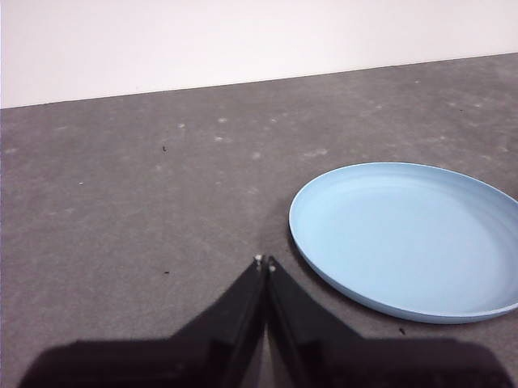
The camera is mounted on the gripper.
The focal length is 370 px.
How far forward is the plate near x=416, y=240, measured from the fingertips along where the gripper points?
Something like 6.9 in.

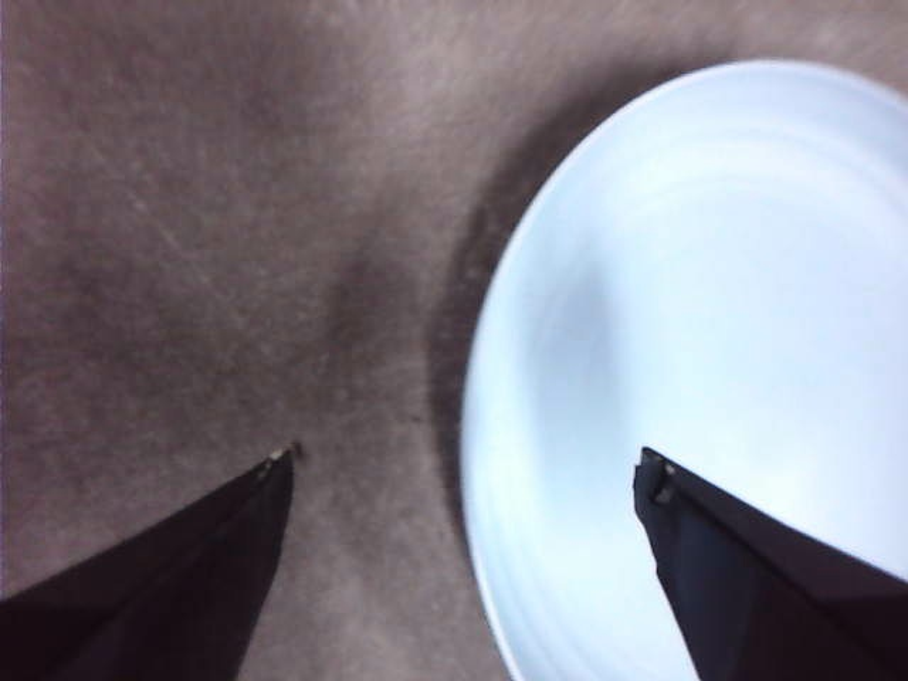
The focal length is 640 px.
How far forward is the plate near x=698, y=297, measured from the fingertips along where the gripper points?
Something like 2.9 in.

